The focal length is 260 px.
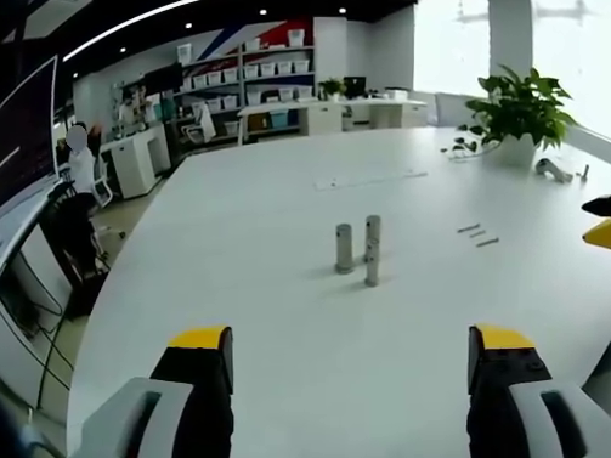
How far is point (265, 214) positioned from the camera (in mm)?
493

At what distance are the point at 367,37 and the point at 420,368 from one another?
644.5 cm

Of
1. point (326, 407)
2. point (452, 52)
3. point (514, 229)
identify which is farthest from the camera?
point (452, 52)

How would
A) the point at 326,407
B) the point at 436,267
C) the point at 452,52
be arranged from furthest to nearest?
the point at 452,52 → the point at 436,267 → the point at 326,407

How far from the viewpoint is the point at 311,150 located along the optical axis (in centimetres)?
88.4

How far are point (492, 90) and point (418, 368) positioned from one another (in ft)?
3.009

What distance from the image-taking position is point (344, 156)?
77.9 centimetres

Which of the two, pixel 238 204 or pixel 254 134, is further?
pixel 254 134

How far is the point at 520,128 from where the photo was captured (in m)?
0.528

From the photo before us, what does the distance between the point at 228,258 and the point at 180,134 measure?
195.50 inches

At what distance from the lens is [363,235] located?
401 millimetres

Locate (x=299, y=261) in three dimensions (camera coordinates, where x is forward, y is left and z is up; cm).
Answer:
(36.2, 0.9, -4.6)

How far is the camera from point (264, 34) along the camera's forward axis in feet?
14.562

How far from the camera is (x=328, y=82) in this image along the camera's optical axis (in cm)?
305.4

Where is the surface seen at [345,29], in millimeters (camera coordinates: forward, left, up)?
(4375, -714, 4393)

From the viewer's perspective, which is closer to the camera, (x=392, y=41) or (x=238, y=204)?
(x=238, y=204)

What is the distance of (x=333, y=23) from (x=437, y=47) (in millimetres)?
2683

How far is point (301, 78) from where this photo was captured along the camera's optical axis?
4.694 m

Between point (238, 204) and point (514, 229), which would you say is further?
point (238, 204)

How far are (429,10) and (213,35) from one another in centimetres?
448.1

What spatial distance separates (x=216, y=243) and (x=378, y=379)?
12.97 inches

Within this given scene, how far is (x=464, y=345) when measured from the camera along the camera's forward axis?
206 millimetres

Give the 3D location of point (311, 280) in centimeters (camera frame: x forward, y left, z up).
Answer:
(32.6, -0.7, -6.6)
